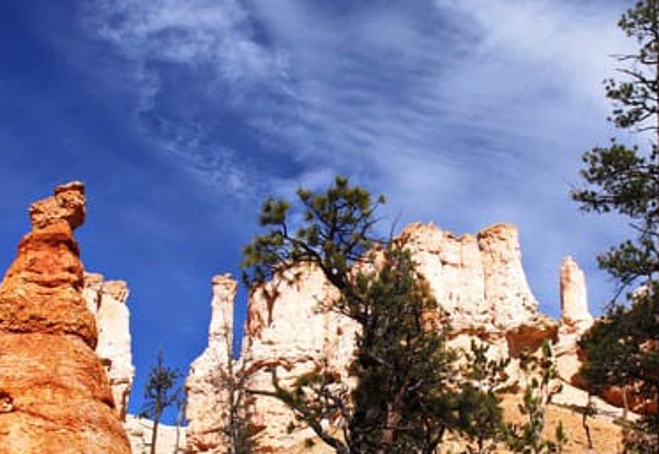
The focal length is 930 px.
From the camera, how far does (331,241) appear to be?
64.1 feet

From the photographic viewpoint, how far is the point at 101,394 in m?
17.6

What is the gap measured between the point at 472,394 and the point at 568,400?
5719 centimetres

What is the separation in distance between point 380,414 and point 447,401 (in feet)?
4.59

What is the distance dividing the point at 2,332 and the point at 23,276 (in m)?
1.26

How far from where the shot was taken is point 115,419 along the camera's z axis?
17334mm

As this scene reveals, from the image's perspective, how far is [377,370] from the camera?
1888 cm

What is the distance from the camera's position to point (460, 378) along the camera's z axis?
19383mm

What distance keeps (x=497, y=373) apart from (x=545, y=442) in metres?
5.06

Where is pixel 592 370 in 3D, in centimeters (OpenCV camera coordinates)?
(862, 466, 2954)

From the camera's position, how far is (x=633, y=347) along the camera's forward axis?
2846 cm

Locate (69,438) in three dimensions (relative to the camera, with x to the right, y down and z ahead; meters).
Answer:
(-4.43, 3.66, 16.21)

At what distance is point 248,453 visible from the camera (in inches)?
3044

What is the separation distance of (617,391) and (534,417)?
6225 cm

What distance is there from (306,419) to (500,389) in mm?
5952

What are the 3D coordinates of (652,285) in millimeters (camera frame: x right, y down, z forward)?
(10258, 1825, 28725)

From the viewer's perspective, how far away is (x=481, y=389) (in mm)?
19400

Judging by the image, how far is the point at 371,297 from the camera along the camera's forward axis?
62.2 ft
